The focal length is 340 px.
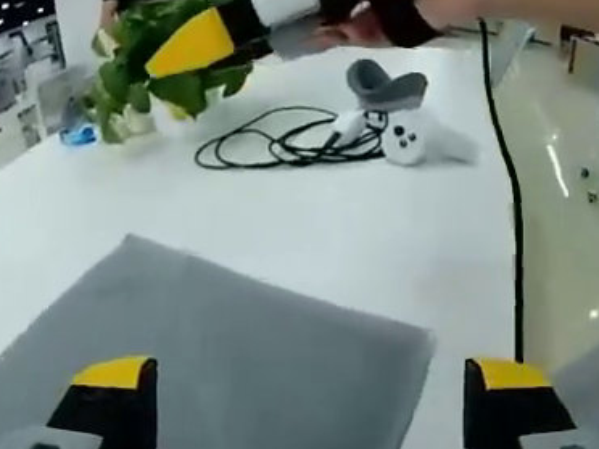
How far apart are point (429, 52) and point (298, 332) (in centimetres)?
134.6

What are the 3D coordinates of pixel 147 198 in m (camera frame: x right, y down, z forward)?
(-0.210, -0.033, 0.438)

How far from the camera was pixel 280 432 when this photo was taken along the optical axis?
0.186 meters

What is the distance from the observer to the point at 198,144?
1.887 feet

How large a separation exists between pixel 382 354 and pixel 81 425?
0.659ft

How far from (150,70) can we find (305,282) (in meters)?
0.205

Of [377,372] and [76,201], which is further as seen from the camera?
[76,201]

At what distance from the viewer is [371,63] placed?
2.097 feet

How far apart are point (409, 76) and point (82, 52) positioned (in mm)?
3552

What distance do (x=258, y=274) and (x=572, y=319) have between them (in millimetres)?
1478

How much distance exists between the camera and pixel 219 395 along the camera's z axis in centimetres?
21.0

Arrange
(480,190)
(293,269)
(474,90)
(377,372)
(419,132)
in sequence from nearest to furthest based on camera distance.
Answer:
(377,372) → (293,269) → (480,190) → (419,132) → (474,90)

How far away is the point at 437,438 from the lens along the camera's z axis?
16.7 cm

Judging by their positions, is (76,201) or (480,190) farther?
(76,201)

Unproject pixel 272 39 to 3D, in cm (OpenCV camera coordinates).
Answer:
(-1.7, -10.9, 18.1)

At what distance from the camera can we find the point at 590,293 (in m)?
1.140

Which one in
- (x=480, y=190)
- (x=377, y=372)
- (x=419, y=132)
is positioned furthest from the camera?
(x=419, y=132)

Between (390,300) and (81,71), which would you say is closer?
(390,300)

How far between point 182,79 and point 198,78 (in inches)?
1.00

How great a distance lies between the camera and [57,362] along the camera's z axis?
0.750 feet

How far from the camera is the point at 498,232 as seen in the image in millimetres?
309

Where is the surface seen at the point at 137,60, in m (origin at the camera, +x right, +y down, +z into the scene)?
(-0.270, -0.262, 0.466)

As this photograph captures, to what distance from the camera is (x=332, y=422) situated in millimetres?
188
